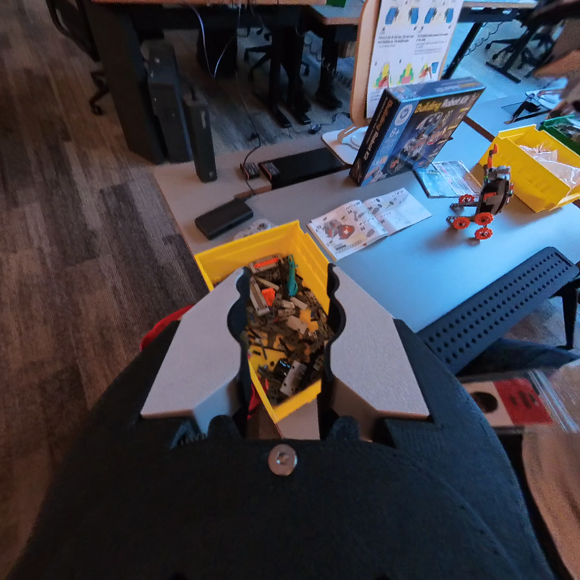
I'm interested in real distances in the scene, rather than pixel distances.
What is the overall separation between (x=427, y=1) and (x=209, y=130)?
1.859ft

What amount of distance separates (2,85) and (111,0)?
62.05 inches

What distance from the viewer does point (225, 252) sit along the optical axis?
445 mm

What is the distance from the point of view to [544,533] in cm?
35.0

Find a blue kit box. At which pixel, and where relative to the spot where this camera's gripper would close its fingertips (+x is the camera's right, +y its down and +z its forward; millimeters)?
[408, 128], offset (299, -392, 461)

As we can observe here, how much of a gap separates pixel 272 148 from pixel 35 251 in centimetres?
134.4

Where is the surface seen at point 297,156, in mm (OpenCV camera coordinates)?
(24, -409, 748)

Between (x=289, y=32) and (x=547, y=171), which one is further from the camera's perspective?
(x=289, y=32)

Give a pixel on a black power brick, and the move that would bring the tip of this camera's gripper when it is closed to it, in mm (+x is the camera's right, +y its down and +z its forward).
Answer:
(224, 217), offset (-152, -154, 414)

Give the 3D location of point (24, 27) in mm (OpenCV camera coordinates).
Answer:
(-2387, -2360, 2184)

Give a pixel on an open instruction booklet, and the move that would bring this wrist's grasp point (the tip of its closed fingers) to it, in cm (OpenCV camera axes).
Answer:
(370, 219), offset (21.0, -16.8, 48.0)

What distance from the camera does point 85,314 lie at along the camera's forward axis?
1.126 metres

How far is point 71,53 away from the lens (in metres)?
2.106

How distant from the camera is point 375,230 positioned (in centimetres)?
61.9

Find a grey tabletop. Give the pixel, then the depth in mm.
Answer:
(423, 276), 602 mm

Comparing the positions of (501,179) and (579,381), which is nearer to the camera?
(579,381)

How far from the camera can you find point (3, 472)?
84.3 cm

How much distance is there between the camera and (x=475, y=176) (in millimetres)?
838

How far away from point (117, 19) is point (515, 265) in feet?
6.100

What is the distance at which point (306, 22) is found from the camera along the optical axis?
60.56 inches

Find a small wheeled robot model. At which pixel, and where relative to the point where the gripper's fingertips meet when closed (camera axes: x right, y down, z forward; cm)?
(483, 204), offset (51.2, -21.3, 49.0)

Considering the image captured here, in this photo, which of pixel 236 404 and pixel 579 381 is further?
pixel 579 381
